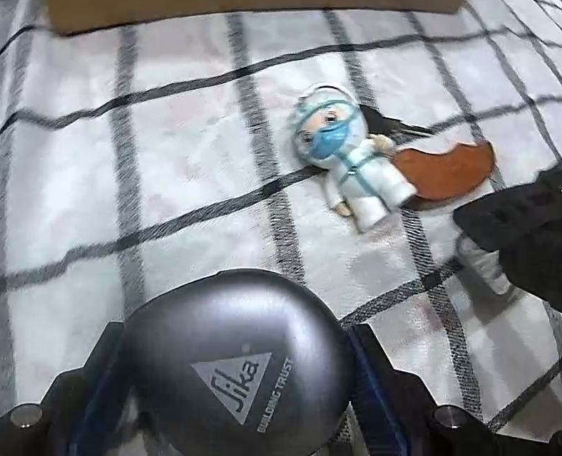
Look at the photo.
What is the distance between the camera and the spot at pixel (334, 99)? Roughly is fine. Don't use digits.
Answer:
fourteen centimetres
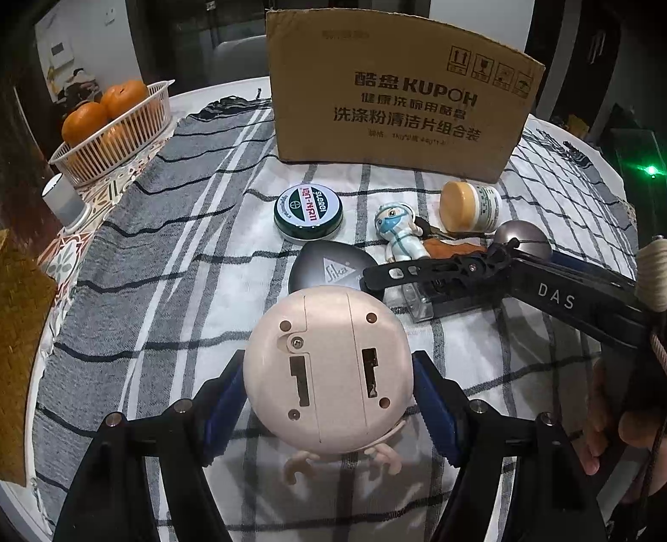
What is the distance between the camera and the spot at pixel (488, 332)? Roughly is fine. Don't use digits.
Answer:
fifteen centimetres
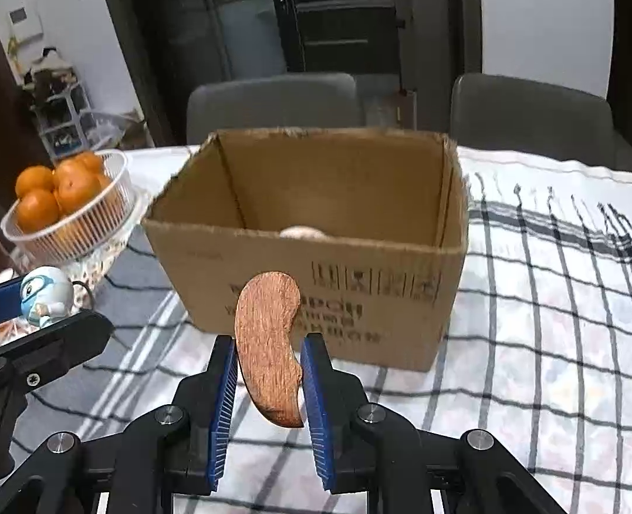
What is the distance between the camera and the spot at pixel (492, 257)? Roughly is fine. Don't use digits.
Answer:
thirty-nine centimetres
